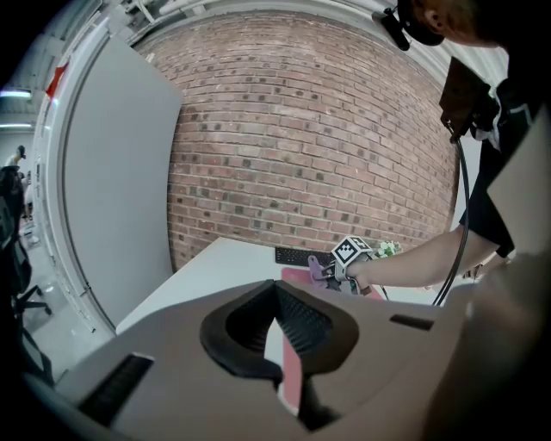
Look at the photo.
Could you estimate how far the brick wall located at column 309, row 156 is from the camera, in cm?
56.8 centimetres

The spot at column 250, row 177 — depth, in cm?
60.5 centimetres

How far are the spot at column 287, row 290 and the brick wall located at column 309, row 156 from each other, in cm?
61.9 centimetres

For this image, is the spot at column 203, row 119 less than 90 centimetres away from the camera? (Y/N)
Y

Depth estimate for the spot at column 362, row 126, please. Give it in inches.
20.0 inches

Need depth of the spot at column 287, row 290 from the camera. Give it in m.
0.086 metres

